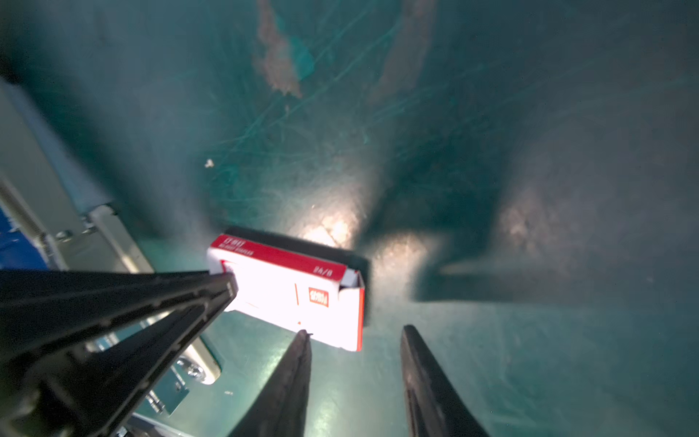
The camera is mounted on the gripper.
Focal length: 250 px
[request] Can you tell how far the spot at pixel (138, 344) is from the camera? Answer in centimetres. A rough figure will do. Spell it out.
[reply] Ten centimetres
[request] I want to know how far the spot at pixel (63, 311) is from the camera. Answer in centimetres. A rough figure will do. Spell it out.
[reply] Eight centimetres
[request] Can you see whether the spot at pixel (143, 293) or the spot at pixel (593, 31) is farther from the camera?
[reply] The spot at pixel (143, 293)
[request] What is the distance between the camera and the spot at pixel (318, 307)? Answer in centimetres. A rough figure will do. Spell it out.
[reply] Eleven centimetres
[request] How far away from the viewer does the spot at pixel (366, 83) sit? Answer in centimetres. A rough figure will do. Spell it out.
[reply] Seven centimetres
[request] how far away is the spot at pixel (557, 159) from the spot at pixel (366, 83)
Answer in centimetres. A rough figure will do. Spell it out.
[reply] Six centimetres
